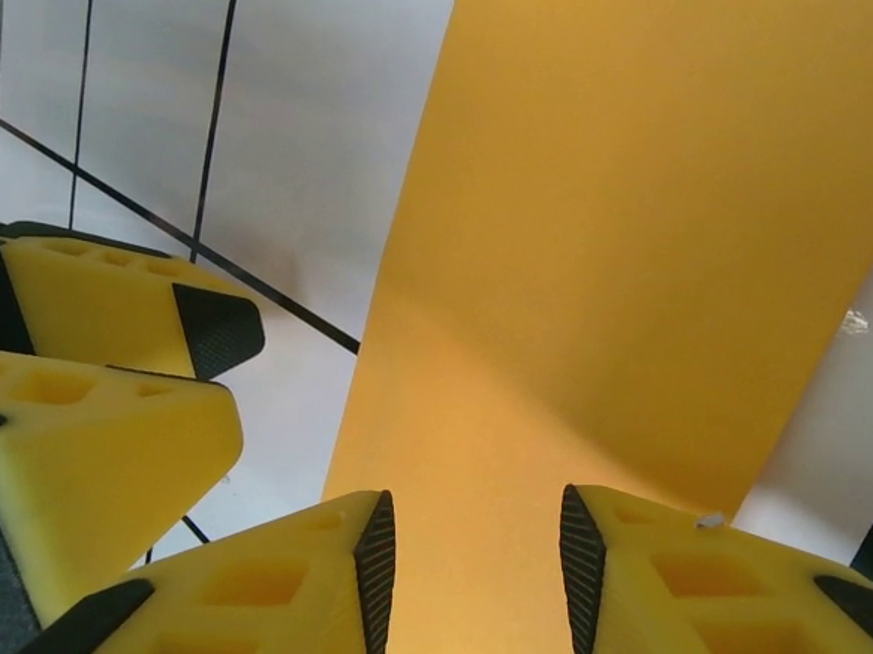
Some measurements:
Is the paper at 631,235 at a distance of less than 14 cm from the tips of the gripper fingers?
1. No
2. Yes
2
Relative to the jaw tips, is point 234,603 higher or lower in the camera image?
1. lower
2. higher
1
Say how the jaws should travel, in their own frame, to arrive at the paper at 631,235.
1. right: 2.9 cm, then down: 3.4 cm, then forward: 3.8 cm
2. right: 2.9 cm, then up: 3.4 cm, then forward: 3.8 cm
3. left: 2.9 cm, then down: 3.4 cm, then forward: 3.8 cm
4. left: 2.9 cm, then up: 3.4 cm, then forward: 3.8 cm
2
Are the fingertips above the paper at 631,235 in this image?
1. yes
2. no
2
